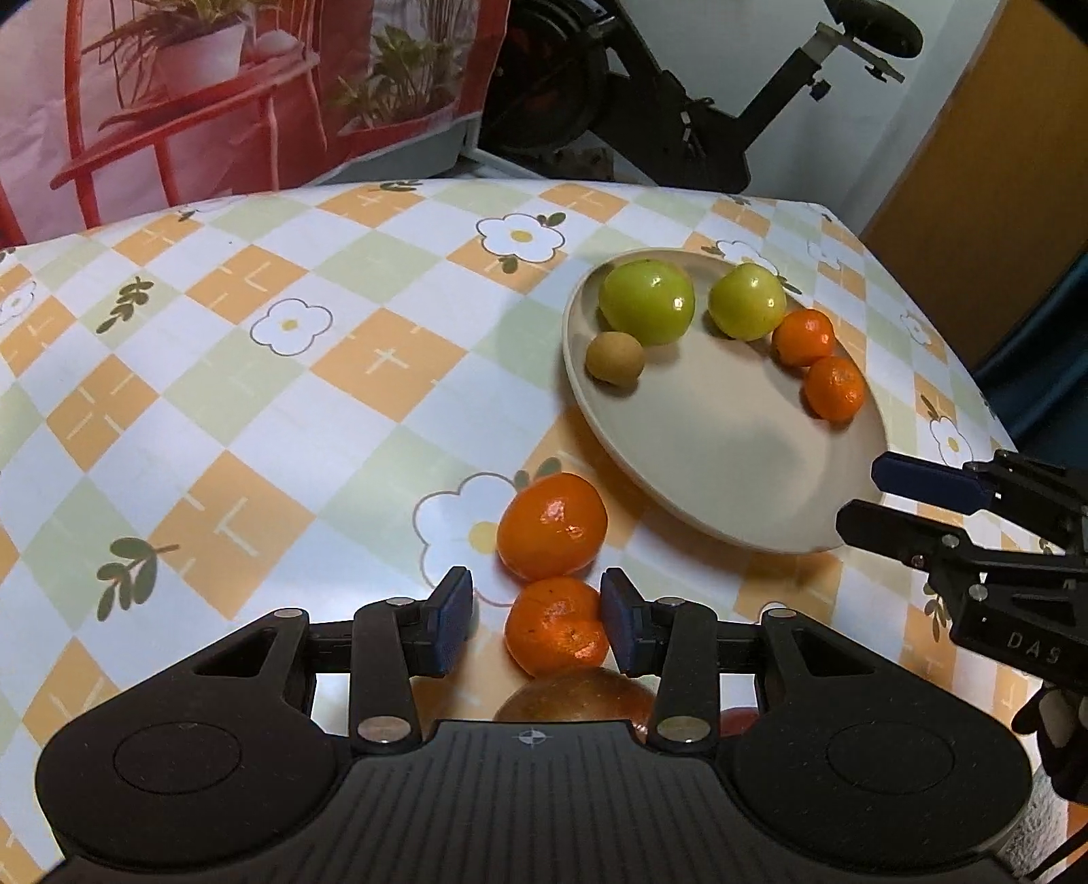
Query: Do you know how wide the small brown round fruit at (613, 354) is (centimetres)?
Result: 2.8 centimetres
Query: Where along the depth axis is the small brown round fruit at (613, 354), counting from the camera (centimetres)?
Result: 23.1 centimetres
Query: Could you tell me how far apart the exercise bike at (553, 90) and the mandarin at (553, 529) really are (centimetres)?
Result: 123.9 centimetres
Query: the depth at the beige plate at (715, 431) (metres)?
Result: 0.247 metres
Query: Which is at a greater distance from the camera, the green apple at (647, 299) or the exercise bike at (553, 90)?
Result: the exercise bike
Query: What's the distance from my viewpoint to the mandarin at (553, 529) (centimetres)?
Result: 17.6 centimetres
